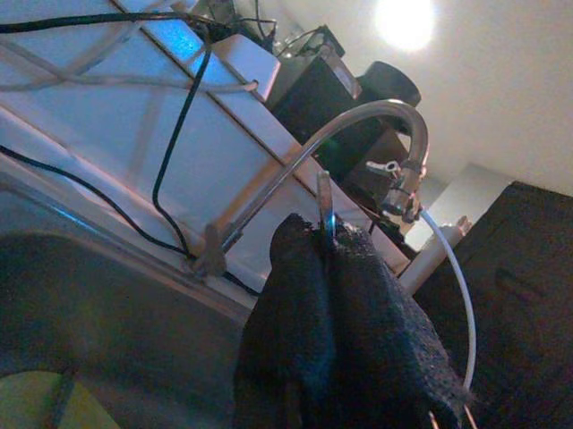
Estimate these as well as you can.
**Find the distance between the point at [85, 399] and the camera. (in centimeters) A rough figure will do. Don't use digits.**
forty-one centimetres

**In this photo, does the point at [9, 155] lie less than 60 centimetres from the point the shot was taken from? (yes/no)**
yes

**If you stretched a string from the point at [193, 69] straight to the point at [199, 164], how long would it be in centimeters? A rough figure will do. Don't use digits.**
twelve centimetres

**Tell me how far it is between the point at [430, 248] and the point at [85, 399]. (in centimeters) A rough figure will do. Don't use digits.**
fifty-six centimetres

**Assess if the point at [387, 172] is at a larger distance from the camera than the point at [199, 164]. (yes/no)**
no

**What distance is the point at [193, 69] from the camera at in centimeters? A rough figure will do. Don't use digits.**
forty-three centimetres

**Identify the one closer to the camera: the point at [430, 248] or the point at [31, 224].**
the point at [31, 224]

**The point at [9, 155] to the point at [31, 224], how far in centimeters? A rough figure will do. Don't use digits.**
eleven centimetres

